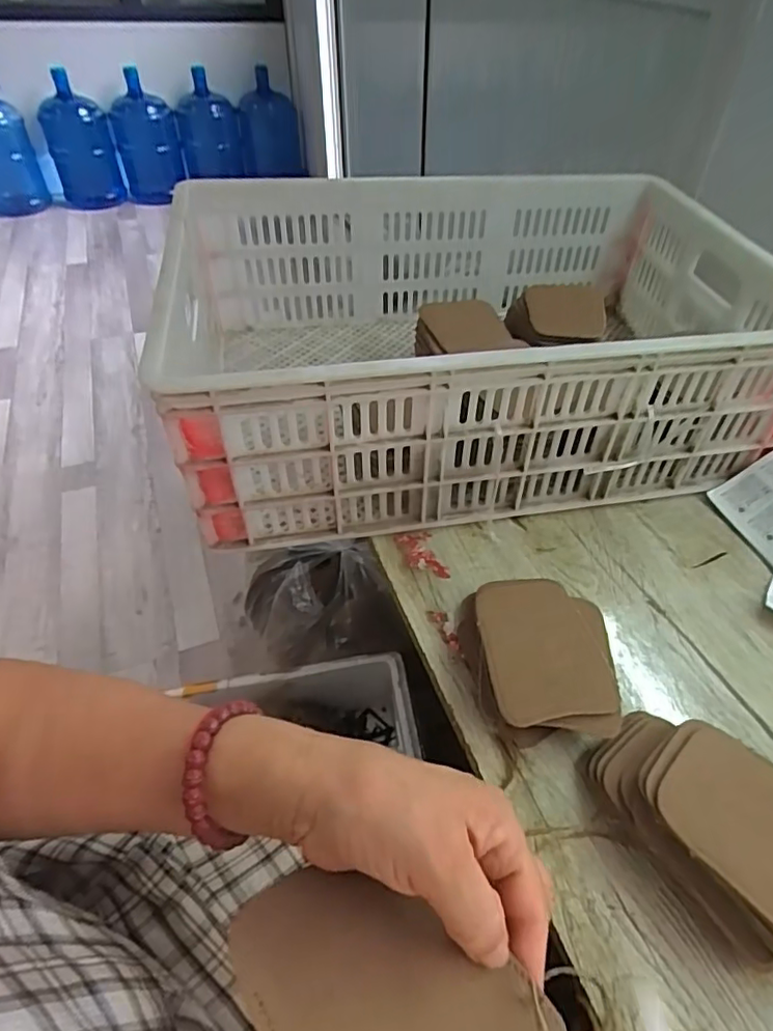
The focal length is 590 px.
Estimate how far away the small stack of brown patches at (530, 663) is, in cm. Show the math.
Opposite edges: (525, 579), (525, 747)
Physical span: about 12.9 cm
Apparent span = 747 - 579 = 168 px
Depth = focal length * physical span / apparent span = 590 * 12.9 / 168 = 45.3 cm
